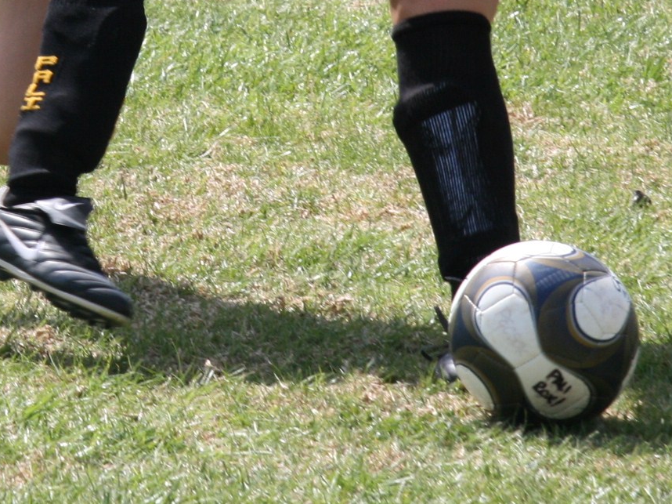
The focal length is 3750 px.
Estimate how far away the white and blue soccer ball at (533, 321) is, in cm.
570.3
